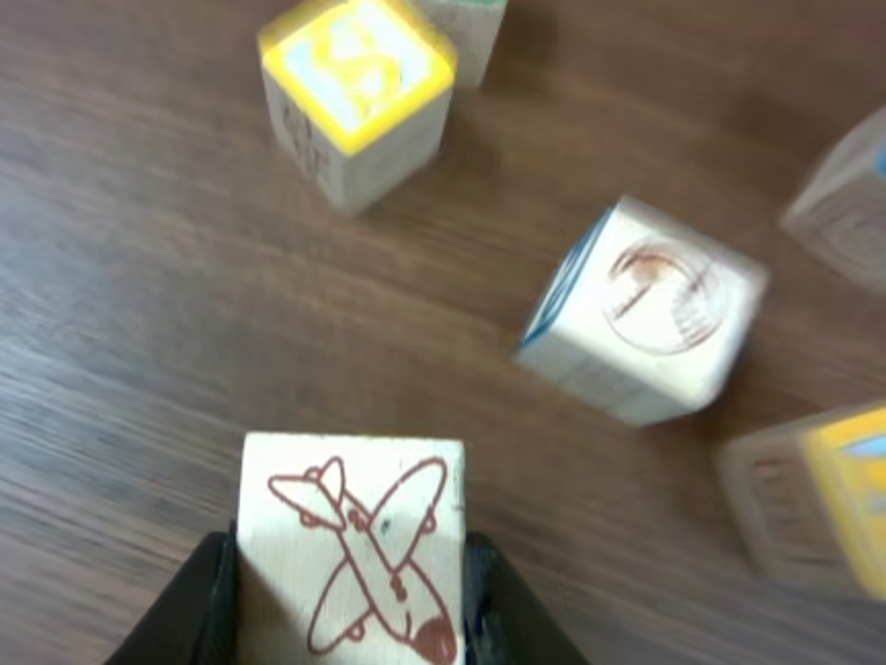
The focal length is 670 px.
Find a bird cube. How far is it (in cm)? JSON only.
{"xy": [636, 331], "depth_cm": 11.9}
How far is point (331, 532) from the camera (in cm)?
8.6
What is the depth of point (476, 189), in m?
0.159
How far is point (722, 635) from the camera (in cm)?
13.4
